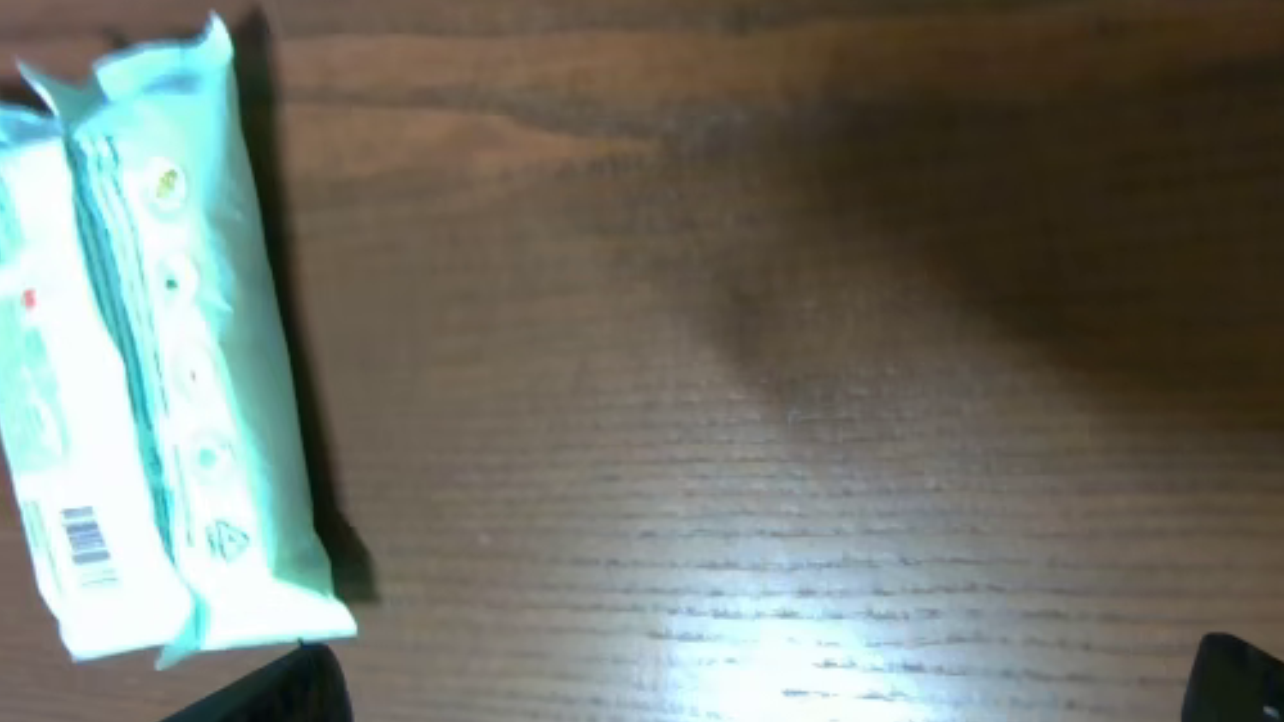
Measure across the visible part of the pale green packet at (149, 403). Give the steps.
Actual size ≈ 12.7 cm
Edges: (83, 89), (201, 649)
Size in pixels = √((201 − 83)² + (649 − 89)²) = 572 px
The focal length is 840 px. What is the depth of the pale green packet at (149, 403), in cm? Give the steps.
Distance = focal length × actual size ÷ size in pixels = 840 × 12.7 ÷ 572 = 18.7 cm
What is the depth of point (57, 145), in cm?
17.3
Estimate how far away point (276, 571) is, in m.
0.176
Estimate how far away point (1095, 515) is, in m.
0.149
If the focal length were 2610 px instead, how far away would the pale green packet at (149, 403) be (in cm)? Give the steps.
Distance = focal length × actual size ÷ size in pixels = 2610 × 12.7 ÷ 572 = 57.9 cm
